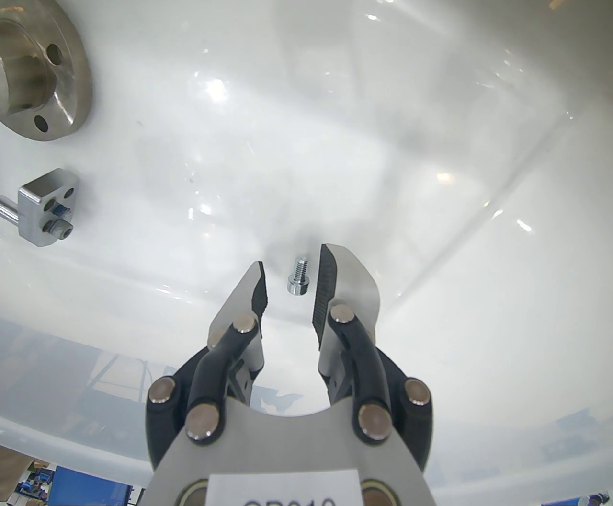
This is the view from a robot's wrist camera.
- Tell me the distance from the viewpoint to the small silvery bolt at (297, 277).
(A) 14.4 cm
(B) 30.7 cm
(C) 6.8 cm
(D) 65.6 cm
- (A) 14.4 cm
- I need to know which is nearer the camera, the squared metal block at (49, 206) or point (141, 261).
(A) the squared metal block at (49, 206)
(B) point (141, 261)
- (A) the squared metal block at (49, 206)
- How far from point (469, 72) is point (518, 248)?
(A) 2.2 cm
(B) 10.1 cm
(C) 4.7 cm
(D) 21.5 cm
- (B) 10.1 cm
- What depth would a depth sensor at the camera report for point (518, 248)?
(A) 42.1 cm
(B) 6.8 cm
(C) 12.5 cm
(D) 22.9 cm
- (C) 12.5 cm
